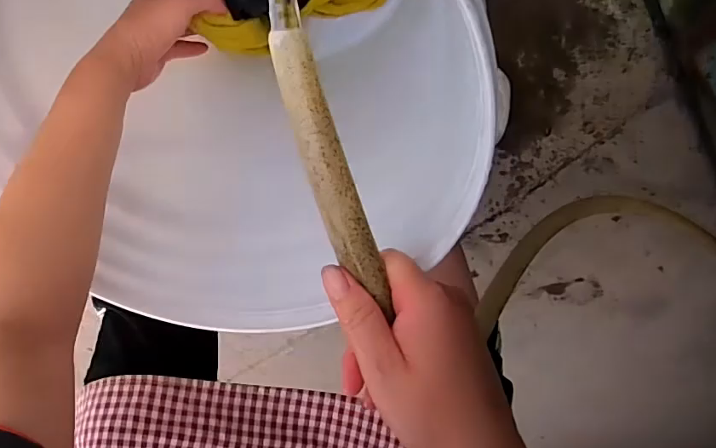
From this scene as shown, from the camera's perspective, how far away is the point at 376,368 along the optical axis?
229 millimetres

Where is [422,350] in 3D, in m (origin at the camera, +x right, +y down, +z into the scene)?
(0.030, 0.054, 0.225)

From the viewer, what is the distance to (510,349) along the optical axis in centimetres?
105.2

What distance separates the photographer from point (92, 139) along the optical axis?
0.889ft

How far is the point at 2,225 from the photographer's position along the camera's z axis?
221 millimetres

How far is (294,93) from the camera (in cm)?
23.8

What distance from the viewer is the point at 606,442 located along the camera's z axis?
2058 millimetres

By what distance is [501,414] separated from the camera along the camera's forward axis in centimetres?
22.2

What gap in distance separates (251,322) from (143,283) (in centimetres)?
7.6

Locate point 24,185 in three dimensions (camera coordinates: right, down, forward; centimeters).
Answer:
(-17.1, -2.5, 23.4)

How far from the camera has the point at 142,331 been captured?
435 mm

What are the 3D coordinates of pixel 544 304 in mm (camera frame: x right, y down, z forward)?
(351, 133, 919)

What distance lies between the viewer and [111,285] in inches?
12.35
